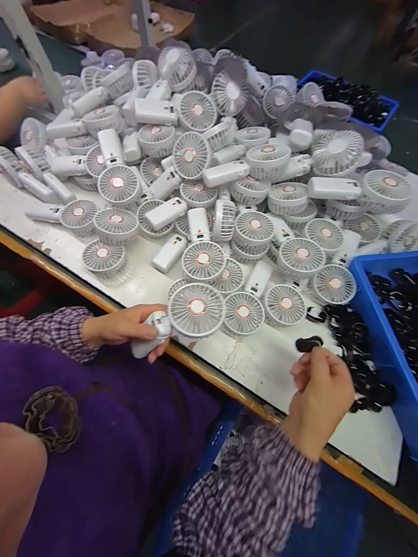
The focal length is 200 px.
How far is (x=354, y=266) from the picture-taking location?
429 millimetres

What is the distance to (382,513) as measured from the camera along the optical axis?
95.0cm

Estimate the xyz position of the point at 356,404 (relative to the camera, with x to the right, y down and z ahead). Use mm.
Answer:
(276, 236, 370)

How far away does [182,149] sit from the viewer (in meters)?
0.430

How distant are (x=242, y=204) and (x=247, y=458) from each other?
0.462 m

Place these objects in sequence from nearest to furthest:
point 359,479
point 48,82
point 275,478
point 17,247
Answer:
point 275,478
point 359,479
point 17,247
point 48,82

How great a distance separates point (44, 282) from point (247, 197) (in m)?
1.115

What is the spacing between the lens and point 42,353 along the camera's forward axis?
0.269 metres

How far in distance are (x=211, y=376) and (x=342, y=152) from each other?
510 mm

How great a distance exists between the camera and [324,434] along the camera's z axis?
9.51 inches

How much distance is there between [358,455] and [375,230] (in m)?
0.483

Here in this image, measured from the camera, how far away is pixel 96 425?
0.275 meters

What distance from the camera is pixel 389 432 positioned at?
369 millimetres

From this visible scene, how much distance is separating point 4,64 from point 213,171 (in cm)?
117.6

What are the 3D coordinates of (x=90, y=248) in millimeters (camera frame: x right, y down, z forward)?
(-258, -65, 429)

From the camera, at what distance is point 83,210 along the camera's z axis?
466mm

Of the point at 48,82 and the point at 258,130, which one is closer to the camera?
the point at 258,130

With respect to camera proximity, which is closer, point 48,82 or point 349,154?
point 349,154

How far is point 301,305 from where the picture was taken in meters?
0.410

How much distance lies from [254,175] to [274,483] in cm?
51.1

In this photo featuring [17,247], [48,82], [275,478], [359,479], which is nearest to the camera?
[275,478]

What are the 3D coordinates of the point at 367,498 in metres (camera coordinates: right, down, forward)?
(0.809, 1.124, 1.010)

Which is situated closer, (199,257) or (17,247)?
(199,257)
